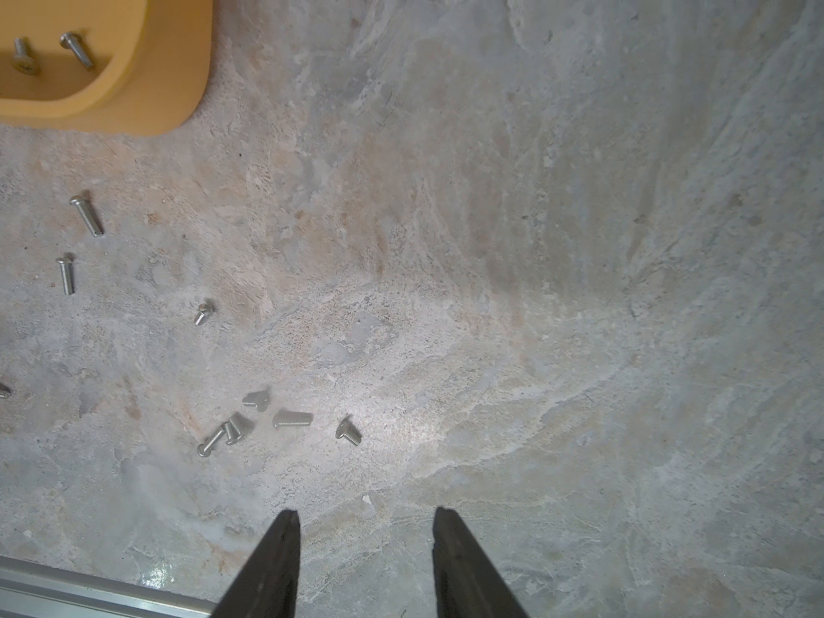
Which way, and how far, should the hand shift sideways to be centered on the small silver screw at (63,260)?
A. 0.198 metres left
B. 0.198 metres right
A. 0.198 metres left

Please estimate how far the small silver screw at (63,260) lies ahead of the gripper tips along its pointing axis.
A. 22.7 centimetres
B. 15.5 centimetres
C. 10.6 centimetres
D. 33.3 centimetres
B. 15.5 centimetres

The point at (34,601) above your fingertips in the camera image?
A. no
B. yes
A. no

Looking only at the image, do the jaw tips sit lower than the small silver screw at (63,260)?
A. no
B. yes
B. yes

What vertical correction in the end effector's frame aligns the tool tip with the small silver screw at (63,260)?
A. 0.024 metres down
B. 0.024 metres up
B. 0.024 metres up

